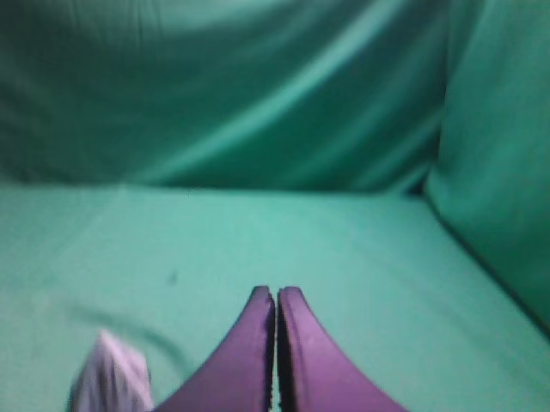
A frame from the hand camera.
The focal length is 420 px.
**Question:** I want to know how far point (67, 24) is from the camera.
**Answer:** 671 millimeters, roughly.

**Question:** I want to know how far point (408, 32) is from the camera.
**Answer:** 654 millimeters, roughly.

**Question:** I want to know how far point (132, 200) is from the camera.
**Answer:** 691 millimeters, roughly.

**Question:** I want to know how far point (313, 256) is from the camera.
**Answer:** 526 millimeters, roughly.

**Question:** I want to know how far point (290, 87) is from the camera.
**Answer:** 689 millimeters, roughly.

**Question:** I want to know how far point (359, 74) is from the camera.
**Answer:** 676 millimeters, roughly.

